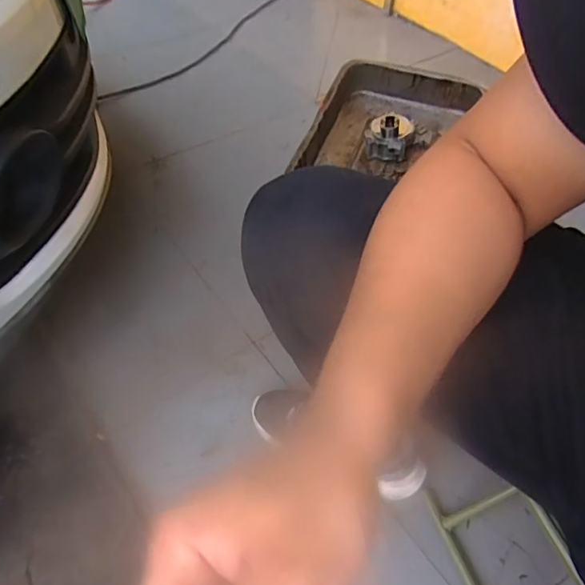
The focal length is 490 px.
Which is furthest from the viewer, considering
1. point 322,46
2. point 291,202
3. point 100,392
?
point 322,46

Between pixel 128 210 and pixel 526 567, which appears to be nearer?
pixel 526 567

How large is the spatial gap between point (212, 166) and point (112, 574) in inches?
37.43

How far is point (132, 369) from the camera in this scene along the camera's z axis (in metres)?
0.896

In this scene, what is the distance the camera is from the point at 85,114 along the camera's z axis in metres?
0.658

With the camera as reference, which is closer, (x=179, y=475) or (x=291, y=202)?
(x=291, y=202)

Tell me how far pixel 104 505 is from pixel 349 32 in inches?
63.50

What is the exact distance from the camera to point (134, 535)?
713mm

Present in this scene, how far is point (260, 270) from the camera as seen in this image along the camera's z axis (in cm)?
42.2

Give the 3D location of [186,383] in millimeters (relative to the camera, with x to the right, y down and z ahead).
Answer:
(-196, 171, 884)

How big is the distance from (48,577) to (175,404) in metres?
0.323

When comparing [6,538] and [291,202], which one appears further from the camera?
[6,538]

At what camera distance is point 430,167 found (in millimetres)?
316

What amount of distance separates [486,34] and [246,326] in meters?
1.208

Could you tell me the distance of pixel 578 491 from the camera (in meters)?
0.362

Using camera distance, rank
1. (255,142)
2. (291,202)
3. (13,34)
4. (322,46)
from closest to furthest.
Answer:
1. (291,202)
2. (13,34)
3. (255,142)
4. (322,46)

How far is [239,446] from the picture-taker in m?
0.804

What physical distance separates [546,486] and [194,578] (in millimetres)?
348

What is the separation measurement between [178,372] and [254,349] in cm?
14.8

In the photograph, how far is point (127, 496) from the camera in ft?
2.473

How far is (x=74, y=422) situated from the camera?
2.738 feet

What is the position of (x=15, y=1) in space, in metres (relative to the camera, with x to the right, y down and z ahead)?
(-0.259, -0.269, 0.486)

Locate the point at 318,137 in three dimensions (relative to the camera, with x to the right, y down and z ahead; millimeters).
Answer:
(58, -356, 1187)
